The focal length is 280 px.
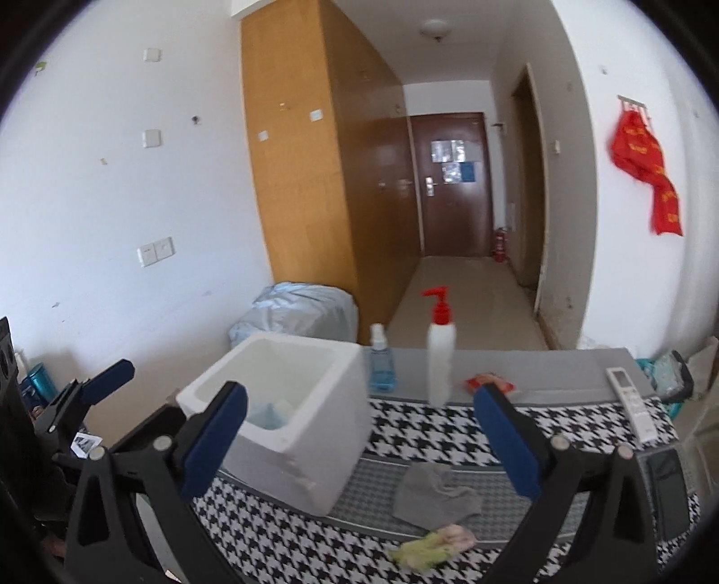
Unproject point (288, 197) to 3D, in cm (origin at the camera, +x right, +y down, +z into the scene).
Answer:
(-40.6, -61.2, 143.6)

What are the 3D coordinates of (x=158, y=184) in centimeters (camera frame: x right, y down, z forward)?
(-88.5, -53.3, 87.8)

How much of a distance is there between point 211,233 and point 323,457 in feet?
4.318

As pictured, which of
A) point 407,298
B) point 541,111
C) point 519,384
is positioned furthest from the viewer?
point 407,298

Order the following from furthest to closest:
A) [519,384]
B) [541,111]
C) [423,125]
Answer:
1. [423,125]
2. [541,111]
3. [519,384]

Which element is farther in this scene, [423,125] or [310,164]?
[423,125]

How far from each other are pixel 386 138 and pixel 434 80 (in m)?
1.835

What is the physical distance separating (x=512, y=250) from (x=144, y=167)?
3.424 m

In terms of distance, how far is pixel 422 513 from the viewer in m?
0.247

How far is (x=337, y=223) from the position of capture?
141.5 cm

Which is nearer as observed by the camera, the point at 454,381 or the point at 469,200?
the point at 454,381

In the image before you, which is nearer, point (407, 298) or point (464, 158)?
point (407, 298)

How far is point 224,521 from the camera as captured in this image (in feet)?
0.814

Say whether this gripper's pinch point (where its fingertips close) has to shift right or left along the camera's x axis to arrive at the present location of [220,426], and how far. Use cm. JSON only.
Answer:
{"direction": "left", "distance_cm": 4.9}

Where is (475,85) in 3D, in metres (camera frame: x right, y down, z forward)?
(1.522, -2.910, 2.507)

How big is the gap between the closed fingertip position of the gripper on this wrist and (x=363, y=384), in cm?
22.6

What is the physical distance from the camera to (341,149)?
1.256 m

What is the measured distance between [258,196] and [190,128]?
0.624 m

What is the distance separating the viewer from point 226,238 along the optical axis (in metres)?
1.324

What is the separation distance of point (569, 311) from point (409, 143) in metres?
2.848

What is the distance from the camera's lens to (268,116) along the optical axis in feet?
4.057

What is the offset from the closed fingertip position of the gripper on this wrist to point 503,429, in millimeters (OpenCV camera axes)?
(47, 5, -52)

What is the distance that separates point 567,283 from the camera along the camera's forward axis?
1281mm

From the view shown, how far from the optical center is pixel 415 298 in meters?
2.592

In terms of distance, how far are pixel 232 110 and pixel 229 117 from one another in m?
0.057

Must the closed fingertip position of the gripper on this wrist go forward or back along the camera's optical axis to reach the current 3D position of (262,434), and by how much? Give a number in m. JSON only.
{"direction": "forward", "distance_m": 0.085}

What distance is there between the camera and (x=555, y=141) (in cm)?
113.7
